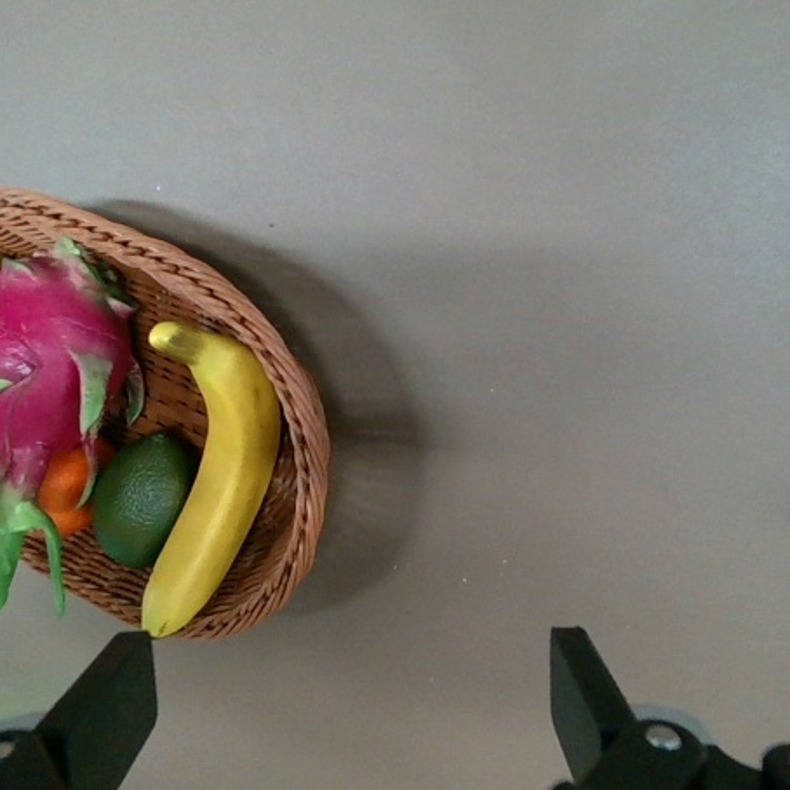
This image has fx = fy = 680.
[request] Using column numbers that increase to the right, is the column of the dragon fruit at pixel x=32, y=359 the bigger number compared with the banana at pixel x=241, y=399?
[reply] no
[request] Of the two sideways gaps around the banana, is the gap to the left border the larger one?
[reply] no
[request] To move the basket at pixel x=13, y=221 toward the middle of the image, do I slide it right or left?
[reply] right
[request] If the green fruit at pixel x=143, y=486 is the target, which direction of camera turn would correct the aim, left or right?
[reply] left
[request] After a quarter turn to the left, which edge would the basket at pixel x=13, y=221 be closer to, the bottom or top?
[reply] bottom
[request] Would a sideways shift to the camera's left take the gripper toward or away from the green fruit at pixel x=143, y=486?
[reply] toward
